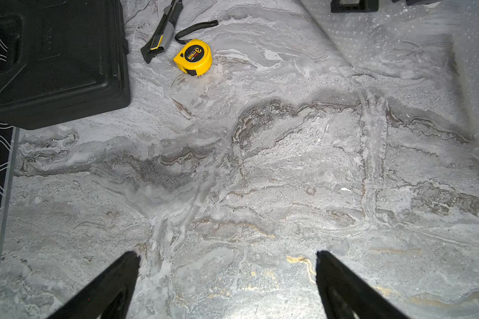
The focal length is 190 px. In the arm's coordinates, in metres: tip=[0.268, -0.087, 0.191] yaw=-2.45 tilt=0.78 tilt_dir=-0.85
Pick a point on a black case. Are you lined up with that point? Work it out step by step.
Black case: at (62, 80)
Where the gripper would land if lowered vertically: (233, 238)
Error right in the picture ≈ -0.254 m
Error up in the picture ≈ 0.213 m
Picture right, in the arm's axes = (cos(yaw), sin(yaw)) = (cos(-2.45), sin(-2.45)) = (-0.770, -0.638)
Picture up, in the arm's axes = (-sin(yaw), cos(yaw)) = (0.638, -0.770)
Move = error right * picture right + error up * picture up = -0.254 * (-0.770, -0.638) + 0.213 * (0.638, -0.770) = (0.331, -0.002) m
Target = tip + move = (0.268, -0.087) + (0.331, -0.002) = (0.599, -0.089) m
Distance to move = sqrt(0.331^2 + (-0.002)^2) = 0.331 m
Lined up (within 0.02 m)? 0.331 >= 0.02, so no
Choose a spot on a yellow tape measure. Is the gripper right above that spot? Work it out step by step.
Yellow tape measure: at (192, 59)
Where the gripper would land if lowered vertically: (233, 238)
Error right in the picture ≈ -0.066 m
Error up in the picture ≈ 0.273 m
Picture right, in the arm's axes = (cos(yaw), sin(yaw)) = (cos(-2.45), sin(-2.45)) = (-0.770, -0.638)
Picture up, in the arm's axes = (-sin(yaw), cos(yaw)) = (0.638, -0.770)
Move = error right * picture right + error up * picture up = -0.066 * (-0.770, -0.638) + 0.273 * (0.638, -0.770) = (0.225, -0.168) m
Target = tip + move = (0.268, -0.087) + (0.225, -0.168) = (0.493, -0.255) m
Distance to move = sqrt(0.225^2 + (-0.168)^2) = 0.281 m
Lined up (within 0.02 m)? 0.281 >= 0.02, so no
